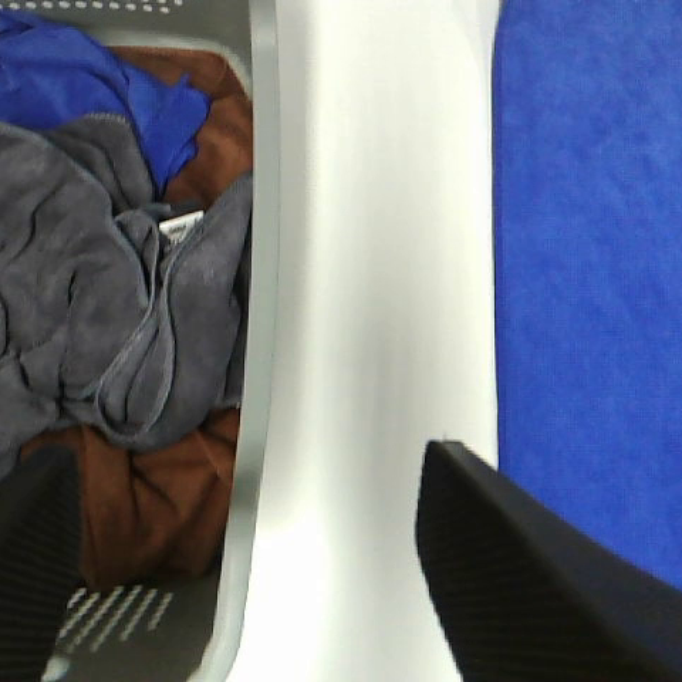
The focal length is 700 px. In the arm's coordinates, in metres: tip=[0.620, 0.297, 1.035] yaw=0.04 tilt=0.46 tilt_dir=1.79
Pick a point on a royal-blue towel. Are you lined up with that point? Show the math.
Royal-blue towel: pixel (23, 70)
Going straight down, the gripper lands at: (269, 432)
Error right in the picture ≈ -0.153 m
Error up in the picture ≈ 0.199 m
Picture right, in the arm's axes = (cos(yaw), sin(yaw)) = (cos(0.04), sin(0.04)) = (0.999, 0.040)
Picture up, in the arm's axes = (-sin(yaw), cos(yaw)) = (-0.040, 0.999)
Move = error right * picture right + error up * picture up = -0.153 * (0.999, 0.040) + 0.199 * (-0.040, 0.999) = (-0.161, 0.193) m
New position = tip + move = (0.620, 0.297) + (-0.161, 0.193) = (0.459, 0.490) m
Length of the move = sqrt((-0.161)^2 + 0.193^2) = 0.251 m
Lined up (within 0.02 m)? 0.251 >= 0.02, so no
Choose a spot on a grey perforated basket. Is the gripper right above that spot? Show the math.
Grey perforated basket: pixel (137, 631)
Going straight down, the gripper lands at: (269, 432)
Error right in the picture ≈ -0.059 m
Error up in the picture ≈ -0.093 m
Picture right, in the arm's axes = (cos(yaw), sin(yaw)) = (cos(0.04), sin(0.04)) = (0.999, 0.040)
Picture up, in the arm's axes = (-sin(yaw), cos(yaw)) = (-0.040, 0.999)
Move = error right * picture right + error up * picture up = -0.059 * (0.999, 0.040) + (-0.093) * (-0.040, 0.999) = (-0.055, -0.095) m
New position = tip + move = (0.620, 0.297) + (-0.055, -0.095) = (0.565, 0.202) m
Length of the move = sqrt((-0.055)^2 + (-0.095)^2) = 0.110 m
Lined up (within 0.02 m)? 0.110 >= 0.02, so no
